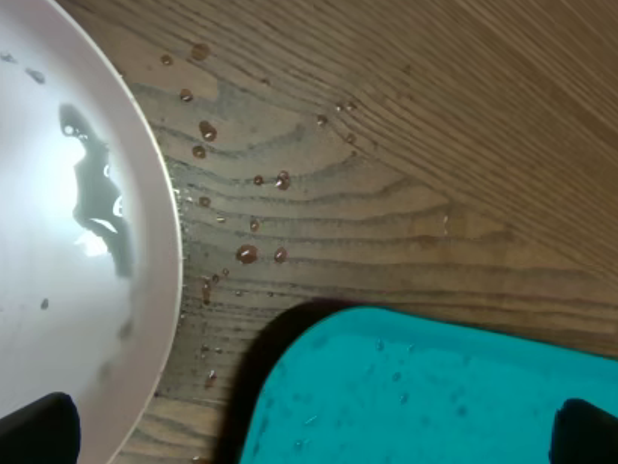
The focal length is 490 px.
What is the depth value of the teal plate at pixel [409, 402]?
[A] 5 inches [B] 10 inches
B
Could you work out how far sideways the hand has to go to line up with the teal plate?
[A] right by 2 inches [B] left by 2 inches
A
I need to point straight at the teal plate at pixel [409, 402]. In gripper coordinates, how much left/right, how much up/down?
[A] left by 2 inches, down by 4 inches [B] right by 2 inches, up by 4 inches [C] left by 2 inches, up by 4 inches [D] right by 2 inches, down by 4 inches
D
